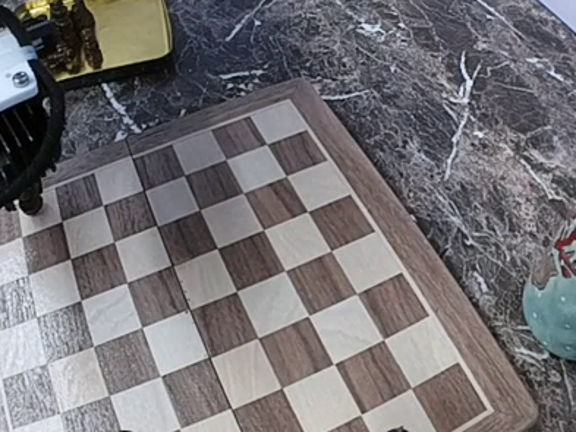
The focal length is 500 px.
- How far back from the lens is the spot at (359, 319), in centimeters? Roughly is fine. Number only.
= 27
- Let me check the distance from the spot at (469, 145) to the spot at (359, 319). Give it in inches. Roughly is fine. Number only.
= 8
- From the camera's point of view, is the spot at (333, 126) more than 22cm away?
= yep
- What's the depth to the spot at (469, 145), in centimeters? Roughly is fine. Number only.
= 38
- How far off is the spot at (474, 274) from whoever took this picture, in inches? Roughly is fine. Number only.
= 13
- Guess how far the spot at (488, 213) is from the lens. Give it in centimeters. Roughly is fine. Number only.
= 35
